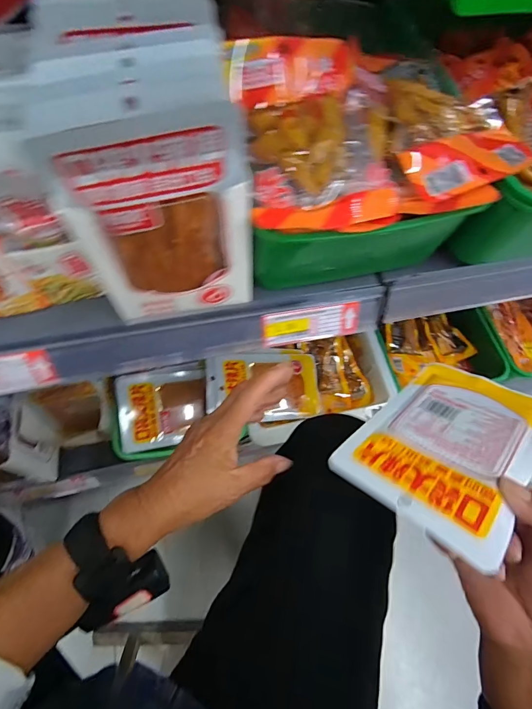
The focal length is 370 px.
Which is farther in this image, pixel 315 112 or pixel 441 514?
pixel 315 112

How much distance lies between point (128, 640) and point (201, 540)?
0.182m

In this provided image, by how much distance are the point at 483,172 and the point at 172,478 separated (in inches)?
12.93

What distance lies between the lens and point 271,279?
1.124 feet

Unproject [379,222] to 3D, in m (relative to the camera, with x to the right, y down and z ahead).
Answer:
(0.078, -0.091, 0.253)

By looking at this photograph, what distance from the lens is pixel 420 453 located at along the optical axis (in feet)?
0.876

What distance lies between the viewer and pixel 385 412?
30.4 cm

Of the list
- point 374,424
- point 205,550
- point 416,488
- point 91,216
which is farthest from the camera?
point 205,550

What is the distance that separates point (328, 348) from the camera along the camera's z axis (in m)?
0.655

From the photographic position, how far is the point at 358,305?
36.2cm

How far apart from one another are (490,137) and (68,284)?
360 mm

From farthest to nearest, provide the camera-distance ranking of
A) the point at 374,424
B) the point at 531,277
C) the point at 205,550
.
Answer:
the point at 205,550 > the point at 531,277 > the point at 374,424

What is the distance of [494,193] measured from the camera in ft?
0.875

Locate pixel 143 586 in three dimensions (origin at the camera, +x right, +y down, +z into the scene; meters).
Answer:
(-0.101, 0.190, 0.310)

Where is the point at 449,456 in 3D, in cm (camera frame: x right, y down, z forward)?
(12.7, 7.0, 26.2)

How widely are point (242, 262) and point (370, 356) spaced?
41.9 cm

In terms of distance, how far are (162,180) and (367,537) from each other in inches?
13.24

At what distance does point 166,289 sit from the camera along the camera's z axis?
288 millimetres

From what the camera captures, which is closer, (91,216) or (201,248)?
(91,216)

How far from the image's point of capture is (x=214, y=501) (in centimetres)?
30.0

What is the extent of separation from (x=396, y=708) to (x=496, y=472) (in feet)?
2.048

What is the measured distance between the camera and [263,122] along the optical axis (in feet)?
0.855

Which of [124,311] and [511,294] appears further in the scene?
[511,294]
